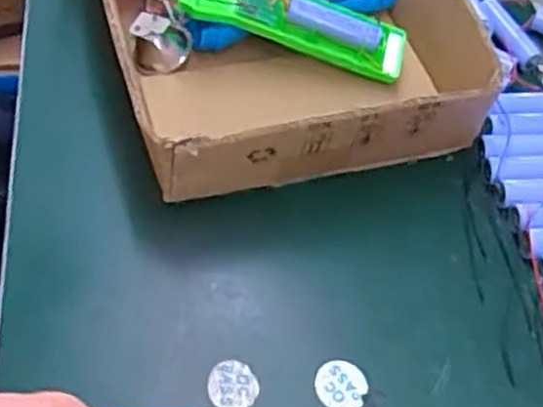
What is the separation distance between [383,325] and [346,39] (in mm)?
194

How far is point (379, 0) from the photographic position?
21.57 inches

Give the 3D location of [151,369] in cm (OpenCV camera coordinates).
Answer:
(-6.3, 8.6, 39.2)

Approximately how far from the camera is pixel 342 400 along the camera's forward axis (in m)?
0.396

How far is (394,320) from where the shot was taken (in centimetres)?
42.6

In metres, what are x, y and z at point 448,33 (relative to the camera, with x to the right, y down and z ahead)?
(0.120, -0.116, 0.501)

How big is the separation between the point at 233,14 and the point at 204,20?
23mm

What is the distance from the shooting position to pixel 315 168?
0.463m

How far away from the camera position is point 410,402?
398 millimetres

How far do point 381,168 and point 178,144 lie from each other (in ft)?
0.514

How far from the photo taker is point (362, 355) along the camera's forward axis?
41.1 cm

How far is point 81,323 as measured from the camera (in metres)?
0.403

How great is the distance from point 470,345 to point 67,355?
0.713 feet

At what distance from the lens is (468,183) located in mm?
482

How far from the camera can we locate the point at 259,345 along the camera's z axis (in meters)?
0.409

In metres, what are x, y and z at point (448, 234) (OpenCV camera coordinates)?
(0.109, 0.018, 0.463)

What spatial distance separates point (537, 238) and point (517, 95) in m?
0.115

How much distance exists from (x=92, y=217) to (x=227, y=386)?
136 mm
